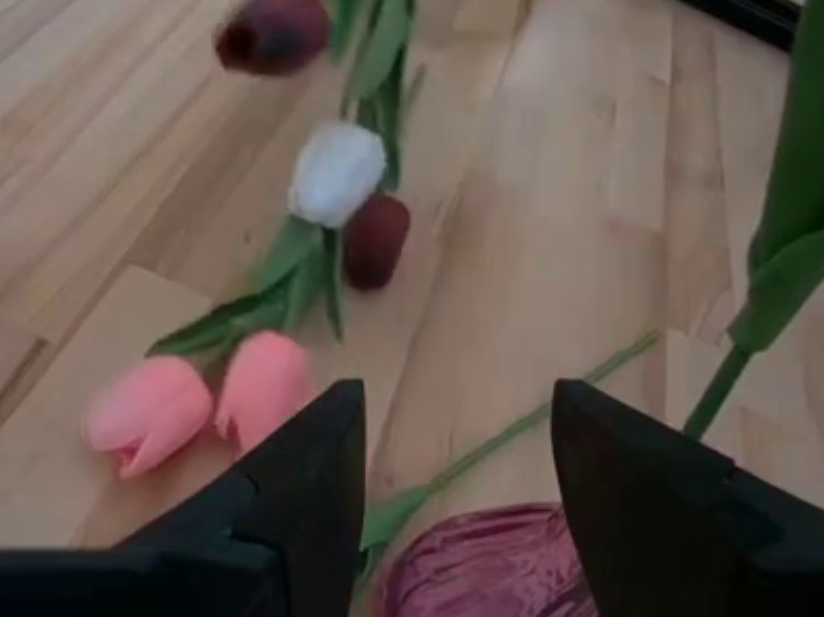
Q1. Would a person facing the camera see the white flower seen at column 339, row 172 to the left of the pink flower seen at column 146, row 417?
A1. yes

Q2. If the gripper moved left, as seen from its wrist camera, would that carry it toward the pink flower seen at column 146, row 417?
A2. yes

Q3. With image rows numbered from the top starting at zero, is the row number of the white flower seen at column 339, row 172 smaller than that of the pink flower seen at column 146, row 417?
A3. yes

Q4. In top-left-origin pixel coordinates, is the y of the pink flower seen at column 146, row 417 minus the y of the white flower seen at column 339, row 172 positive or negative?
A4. positive

